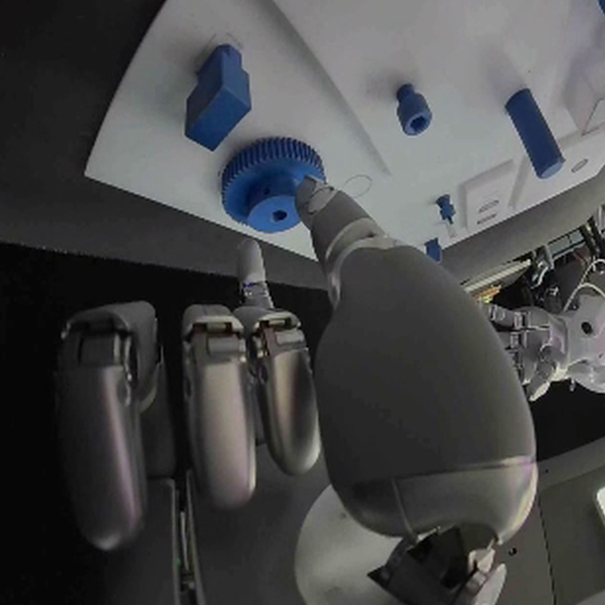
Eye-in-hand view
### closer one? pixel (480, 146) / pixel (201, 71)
pixel (201, 71)

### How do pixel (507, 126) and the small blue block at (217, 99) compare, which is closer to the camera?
small blue block at (217, 99)

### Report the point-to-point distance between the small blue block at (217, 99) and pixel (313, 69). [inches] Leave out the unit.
1.8

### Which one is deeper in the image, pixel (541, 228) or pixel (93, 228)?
pixel (541, 228)

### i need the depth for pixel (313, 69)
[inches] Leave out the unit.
3.5

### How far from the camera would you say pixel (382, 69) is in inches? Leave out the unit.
3.2

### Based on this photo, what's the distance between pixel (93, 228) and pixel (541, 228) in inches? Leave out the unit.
27.0

